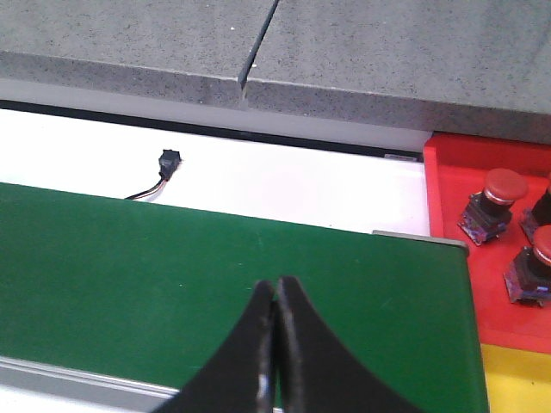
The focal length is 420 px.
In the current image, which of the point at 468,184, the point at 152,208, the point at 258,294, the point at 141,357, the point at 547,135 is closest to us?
the point at 258,294

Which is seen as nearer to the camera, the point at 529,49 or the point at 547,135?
the point at 547,135

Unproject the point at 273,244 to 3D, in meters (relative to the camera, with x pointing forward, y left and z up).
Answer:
(0.347, 0.000, -0.040)

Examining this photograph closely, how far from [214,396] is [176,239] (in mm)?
295

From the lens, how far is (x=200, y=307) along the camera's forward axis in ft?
1.02

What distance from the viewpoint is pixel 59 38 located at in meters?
0.52

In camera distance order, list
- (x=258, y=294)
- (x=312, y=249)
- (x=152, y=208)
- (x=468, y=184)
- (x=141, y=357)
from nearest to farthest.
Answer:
(x=258, y=294) < (x=141, y=357) < (x=312, y=249) < (x=152, y=208) < (x=468, y=184)

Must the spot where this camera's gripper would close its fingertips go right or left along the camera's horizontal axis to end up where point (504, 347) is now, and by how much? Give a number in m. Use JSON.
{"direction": "right", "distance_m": 0.177}

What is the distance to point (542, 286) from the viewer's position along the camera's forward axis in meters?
0.36

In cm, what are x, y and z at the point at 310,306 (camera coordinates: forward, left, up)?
(9.3, -0.8, -2.4)

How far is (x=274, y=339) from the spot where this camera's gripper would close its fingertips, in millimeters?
30

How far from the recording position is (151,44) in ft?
1.68

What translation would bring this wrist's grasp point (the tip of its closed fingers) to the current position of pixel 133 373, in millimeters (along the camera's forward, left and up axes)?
(164, 94, -84)

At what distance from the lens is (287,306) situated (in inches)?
3.72

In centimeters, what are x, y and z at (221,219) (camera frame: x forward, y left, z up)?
(36.3, 4.4, -2.0)

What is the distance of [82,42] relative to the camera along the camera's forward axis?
0.51m

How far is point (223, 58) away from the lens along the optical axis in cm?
49.3

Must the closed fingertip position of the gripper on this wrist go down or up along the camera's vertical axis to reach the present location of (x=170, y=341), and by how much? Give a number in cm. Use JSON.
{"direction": "down", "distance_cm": 6.8}

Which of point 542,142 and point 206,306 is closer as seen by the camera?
point 206,306

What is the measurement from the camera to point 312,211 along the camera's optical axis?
0.46 meters

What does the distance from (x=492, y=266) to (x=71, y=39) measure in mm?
534

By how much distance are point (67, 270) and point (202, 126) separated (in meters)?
0.27

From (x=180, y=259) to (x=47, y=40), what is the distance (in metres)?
0.35

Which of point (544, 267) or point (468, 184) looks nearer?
point (544, 267)

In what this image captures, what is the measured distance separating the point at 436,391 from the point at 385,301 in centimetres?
6.6

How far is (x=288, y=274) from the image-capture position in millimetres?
330

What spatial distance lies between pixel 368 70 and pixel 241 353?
44.8cm
